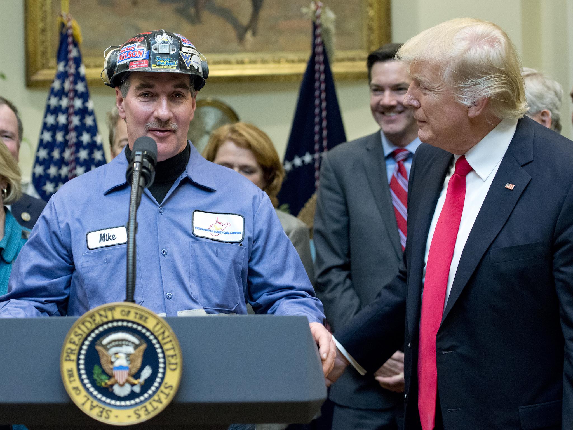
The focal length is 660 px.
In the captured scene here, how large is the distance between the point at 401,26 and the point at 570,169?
3.86 metres

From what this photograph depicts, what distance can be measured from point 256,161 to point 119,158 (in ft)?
4.77

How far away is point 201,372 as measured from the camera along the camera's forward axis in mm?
1121

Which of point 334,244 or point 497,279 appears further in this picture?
point 334,244

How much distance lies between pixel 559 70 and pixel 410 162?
2052 mm

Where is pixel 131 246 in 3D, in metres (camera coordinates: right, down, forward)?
(-0.28, 0.06, 1.19)

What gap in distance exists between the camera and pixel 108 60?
1.80m

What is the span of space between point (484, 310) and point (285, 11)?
4066mm

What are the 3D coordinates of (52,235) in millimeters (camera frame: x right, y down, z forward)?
(-603, 53, 1688)

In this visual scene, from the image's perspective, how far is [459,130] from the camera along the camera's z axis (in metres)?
1.98

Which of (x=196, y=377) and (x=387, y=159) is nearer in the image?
(x=196, y=377)

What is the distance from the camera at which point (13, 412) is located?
114cm

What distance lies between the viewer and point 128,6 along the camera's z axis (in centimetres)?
531

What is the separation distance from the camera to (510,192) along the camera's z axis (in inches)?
72.6

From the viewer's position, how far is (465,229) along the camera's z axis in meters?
1.94

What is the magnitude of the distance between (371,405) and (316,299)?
3.76ft

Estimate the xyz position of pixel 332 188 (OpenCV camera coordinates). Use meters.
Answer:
(0.21, -0.12, 3.02)

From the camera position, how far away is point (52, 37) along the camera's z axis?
17.2 ft

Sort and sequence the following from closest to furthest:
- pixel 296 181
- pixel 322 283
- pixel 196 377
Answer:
pixel 196 377 < pixel 322 283 < pixel 296 181

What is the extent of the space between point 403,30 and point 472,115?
3.65m

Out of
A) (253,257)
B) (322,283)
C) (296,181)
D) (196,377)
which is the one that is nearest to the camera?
(196,377)

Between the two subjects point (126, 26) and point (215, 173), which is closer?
point (215, 173)

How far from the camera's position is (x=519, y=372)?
180cm
